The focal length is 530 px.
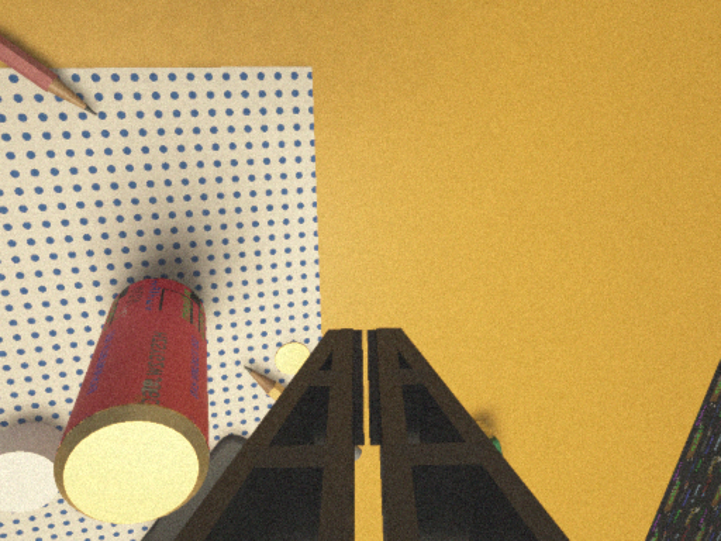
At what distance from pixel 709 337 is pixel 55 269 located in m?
0.493

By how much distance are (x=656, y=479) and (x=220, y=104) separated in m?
0.503

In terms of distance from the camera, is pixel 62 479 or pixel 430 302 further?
pixel 430 302

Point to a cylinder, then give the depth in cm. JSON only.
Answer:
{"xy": [27, 467], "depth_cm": 29.3}

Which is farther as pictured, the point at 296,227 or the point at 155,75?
the point at 296,227

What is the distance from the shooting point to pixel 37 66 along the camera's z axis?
0.247 m

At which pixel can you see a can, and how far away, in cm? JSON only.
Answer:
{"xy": [140, 409], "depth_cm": 18.7}

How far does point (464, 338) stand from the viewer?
0.380 metres

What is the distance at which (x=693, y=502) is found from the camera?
1.850 metres

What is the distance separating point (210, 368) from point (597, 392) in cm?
31.0

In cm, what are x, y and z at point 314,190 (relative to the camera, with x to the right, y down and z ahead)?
(-2.7, -4.7, 31.1)

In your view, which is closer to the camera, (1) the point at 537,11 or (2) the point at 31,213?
(2) the point at 31,213

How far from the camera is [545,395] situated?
1.383ft

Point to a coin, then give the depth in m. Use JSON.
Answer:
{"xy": [290, 357], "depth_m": 0.343}

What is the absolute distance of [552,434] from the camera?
43.9 cm

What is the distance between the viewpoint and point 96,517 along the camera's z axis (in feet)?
0.634

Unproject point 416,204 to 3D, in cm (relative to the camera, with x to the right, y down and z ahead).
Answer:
(3.5, -4.1, 33.4)

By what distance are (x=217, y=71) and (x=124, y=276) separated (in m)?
0.124

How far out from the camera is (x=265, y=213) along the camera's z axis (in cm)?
30.8

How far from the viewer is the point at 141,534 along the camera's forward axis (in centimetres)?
36.1
